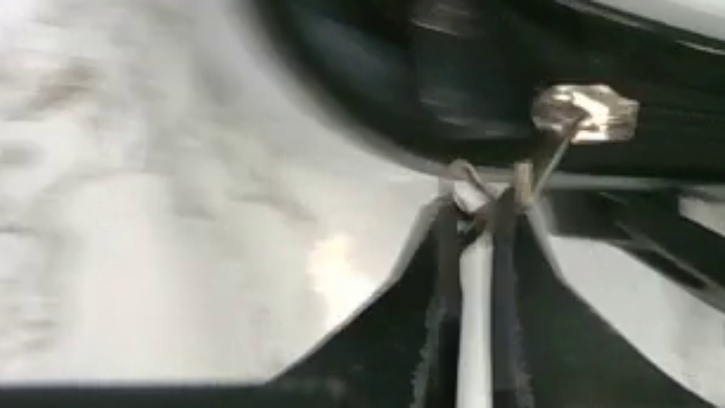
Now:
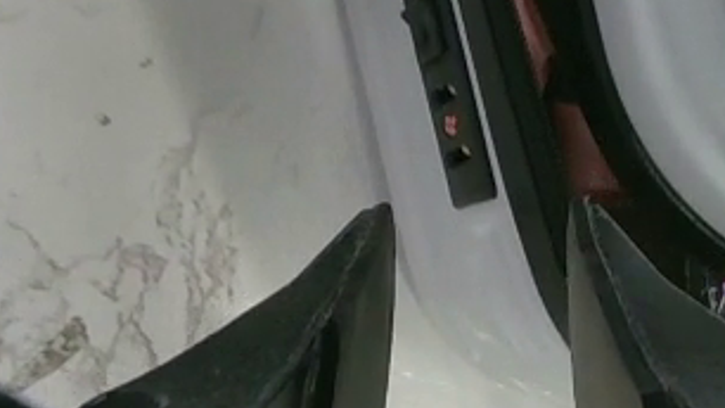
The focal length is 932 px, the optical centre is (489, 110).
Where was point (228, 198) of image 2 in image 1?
out of view
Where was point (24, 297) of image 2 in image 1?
[37, 30]
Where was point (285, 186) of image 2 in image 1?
out of view
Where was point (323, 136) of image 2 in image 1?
out of view
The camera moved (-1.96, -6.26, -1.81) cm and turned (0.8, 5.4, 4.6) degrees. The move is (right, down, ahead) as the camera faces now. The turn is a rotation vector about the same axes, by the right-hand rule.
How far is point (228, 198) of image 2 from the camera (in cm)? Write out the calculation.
Match in image 1: out of view, so can't triangulate
Depth by eye ~ 30.3 cm
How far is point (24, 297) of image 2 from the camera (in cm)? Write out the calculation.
Match in image 1: (37, 30)
Lens distortion: small
Corrected for the turn = (37, 30) rotated by (-0.8, -5.4, -4.6) degrees = (-81, 81)
Parallax in y = 81 - 297 = -216 px
Pixels from centre = 81 - 110 = -29 px
Depth = (focal length * move down - pixels from centre * move ahead) / parallax = (932 * (-6.26) - (-29) * (-1.81)) / (-216) = (-5834.32 - 52.49) / (-216) = -5886.81 / (-216) = 27.3 cm
